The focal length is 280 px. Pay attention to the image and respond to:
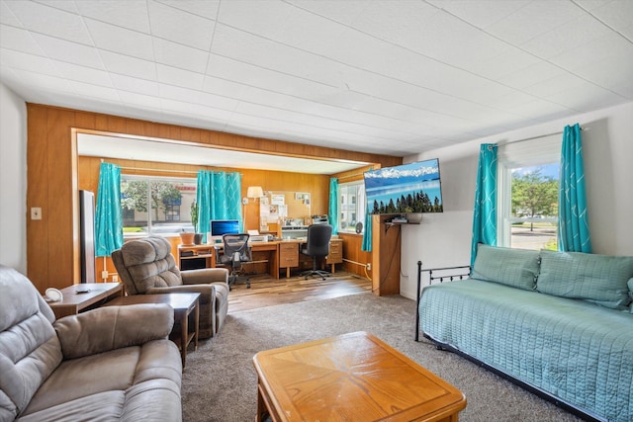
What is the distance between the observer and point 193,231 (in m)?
5.59

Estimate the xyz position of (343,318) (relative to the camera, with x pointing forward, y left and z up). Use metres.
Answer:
(3.41, -0.33, -1.31)

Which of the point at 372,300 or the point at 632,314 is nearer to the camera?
the point at 632,314

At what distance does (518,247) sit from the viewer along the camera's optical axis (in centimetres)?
321

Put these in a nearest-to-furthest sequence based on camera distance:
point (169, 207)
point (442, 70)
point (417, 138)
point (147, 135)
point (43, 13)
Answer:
1. point (43, 13)
2. point (442, 70)
3. point (147, 135)
4. point (417, 138)
5. point (169, 207)

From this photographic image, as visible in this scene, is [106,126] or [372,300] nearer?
[106,126]

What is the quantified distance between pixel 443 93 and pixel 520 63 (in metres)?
0.52

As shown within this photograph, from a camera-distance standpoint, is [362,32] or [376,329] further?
[376,329]

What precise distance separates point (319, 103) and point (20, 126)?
2.45m

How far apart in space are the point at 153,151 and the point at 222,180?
1446mm

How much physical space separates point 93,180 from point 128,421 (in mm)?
5016

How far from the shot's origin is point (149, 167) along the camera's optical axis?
5.18 m

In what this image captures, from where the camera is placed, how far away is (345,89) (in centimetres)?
211

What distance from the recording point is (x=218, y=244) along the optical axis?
17.0 ft

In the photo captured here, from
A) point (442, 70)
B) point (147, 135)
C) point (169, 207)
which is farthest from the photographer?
point (169, 207)

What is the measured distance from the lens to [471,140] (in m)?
3.53

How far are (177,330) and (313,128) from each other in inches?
97.7

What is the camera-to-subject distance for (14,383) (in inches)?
45.1

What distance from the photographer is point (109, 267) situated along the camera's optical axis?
16.1 ft

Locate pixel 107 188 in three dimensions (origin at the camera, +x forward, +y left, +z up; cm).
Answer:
(482, 360, 39)

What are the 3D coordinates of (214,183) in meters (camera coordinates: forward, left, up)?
(5.57, 2.04, 0.55)

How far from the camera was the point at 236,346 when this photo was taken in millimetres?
2660

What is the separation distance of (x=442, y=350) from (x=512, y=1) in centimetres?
266
